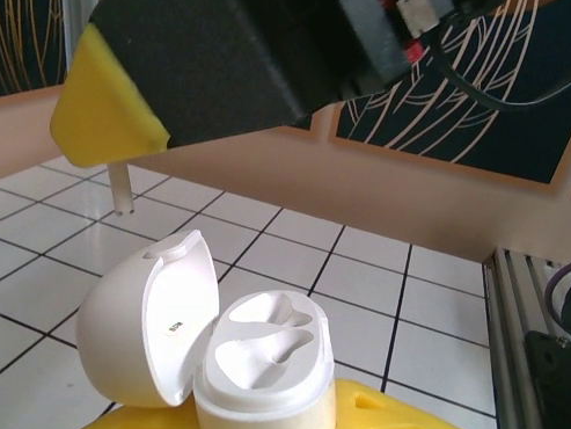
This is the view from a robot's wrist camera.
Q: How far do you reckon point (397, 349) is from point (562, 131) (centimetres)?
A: 39.0 cm
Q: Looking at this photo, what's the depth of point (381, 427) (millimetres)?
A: 69 mm
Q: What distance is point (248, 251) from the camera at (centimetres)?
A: 59.3 cm
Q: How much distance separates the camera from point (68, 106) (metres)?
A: 0.121 m
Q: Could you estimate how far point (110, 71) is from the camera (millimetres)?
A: 110 mm
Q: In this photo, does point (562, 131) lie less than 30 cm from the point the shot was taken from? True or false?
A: False
